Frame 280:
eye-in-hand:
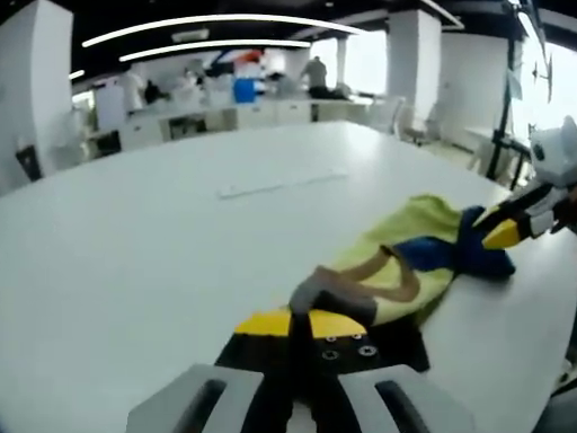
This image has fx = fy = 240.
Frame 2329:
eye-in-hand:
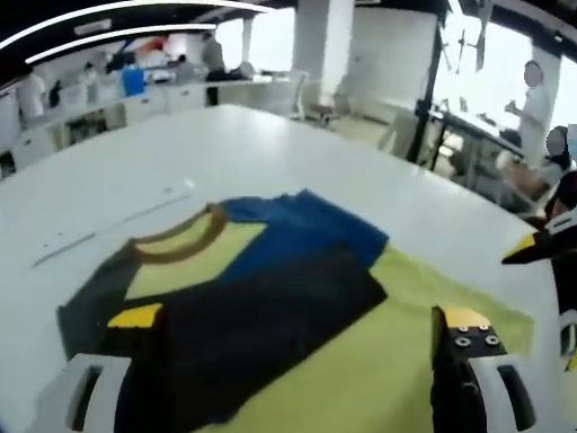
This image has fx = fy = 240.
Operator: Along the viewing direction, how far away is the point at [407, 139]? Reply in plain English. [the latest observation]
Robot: Measured from the camera, the point at [407, 139] is 1.73 m away.
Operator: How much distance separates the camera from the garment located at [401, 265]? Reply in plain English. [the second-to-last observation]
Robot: From where the picture was taken, the garment located at [401, 265] is about 0.25 m away.
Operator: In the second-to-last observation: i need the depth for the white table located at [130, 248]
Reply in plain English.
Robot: Seen from the camera, the white table located at [130, 248] lies at a depth of 0.31 m.
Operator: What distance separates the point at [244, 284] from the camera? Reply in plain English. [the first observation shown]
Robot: Seen from the camera, the point at [244, 284] lies at a depth of 0.26 m.
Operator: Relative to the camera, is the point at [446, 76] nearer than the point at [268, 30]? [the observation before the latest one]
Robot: yes
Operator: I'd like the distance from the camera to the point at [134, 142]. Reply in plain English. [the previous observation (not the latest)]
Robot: From the lens, the point at [134, 142] is about 1.72 m away.
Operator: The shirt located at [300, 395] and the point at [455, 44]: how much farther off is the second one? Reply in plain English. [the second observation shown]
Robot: The point at [455, 44] is more remote from the camera than the shirt located at [300, 395] by 0.85 m.
